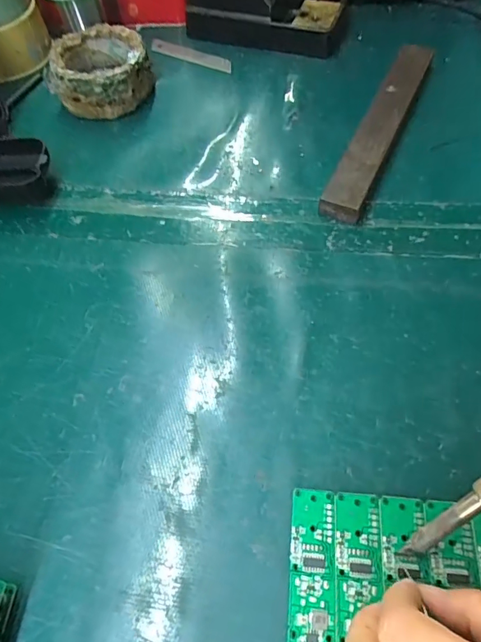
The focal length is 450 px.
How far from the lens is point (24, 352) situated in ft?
0.953

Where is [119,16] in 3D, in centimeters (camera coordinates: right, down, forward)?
(-12.4, -31.3, 45.8)

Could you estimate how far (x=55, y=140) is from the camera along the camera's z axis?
390mm

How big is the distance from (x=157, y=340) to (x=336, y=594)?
0.564ft

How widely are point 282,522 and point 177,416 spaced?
0.271 ft

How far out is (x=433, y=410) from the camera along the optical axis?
10.03 inches

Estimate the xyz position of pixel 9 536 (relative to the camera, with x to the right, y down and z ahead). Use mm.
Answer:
(-122, 114, 235)

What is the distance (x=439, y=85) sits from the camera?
411mm

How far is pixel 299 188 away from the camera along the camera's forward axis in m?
0.348

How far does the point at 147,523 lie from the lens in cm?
23.5

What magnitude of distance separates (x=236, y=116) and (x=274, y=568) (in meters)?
0.346

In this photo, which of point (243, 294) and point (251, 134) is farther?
point (251, 134)

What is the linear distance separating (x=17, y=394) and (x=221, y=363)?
0.128m

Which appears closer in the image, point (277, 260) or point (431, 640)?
point (431, 640)

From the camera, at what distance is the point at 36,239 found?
1.100ft

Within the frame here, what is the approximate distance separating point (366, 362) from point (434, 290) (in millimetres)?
72

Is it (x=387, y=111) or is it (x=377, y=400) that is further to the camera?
(x=387, y=111)

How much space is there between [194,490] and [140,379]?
76 mm

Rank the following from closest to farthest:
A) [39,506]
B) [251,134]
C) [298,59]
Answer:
1. [39,506]
2. [251,134]
3. [298,59]

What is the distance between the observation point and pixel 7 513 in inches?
9.48

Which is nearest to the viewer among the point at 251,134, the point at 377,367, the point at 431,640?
the point at 431,640

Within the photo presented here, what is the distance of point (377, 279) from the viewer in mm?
300

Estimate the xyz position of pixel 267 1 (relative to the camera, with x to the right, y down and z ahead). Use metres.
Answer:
(0.025, -0.296, 0.414)
